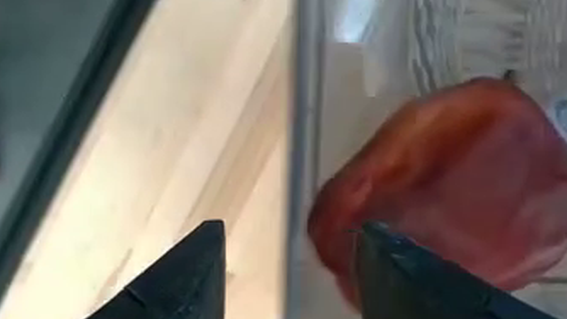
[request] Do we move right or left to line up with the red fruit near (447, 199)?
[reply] Right.
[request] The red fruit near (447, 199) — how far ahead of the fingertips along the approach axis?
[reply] 3.5 cm.
